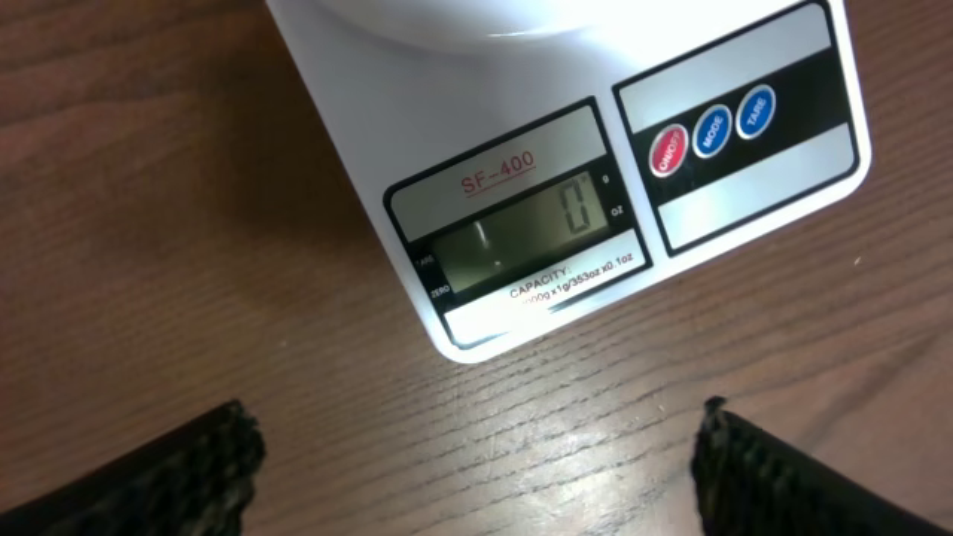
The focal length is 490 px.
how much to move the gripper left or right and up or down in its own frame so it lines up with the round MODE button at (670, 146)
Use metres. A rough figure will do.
Shift 0.06 m to the right and 0.04 m up.
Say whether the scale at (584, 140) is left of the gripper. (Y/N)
N
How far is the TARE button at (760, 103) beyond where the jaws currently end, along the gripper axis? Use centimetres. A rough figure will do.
Approximately 8 cm.
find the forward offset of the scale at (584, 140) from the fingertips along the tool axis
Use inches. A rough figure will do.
Around 3 in forward.
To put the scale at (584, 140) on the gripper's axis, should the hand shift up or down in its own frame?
For pointing at the scale at (584, 140), the required vertical shift in gripper coordinates is up.
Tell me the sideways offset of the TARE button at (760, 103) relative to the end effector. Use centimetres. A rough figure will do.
Looks like 8 cm to the right.
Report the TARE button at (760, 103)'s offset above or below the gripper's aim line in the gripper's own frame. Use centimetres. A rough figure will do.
The up/down move of the end effector in its own frame that lines it up with the TARE button at (760, 103) is 5 cm up.
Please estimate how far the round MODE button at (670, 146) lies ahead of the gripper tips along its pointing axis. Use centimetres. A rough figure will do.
Approx. 8 cm.
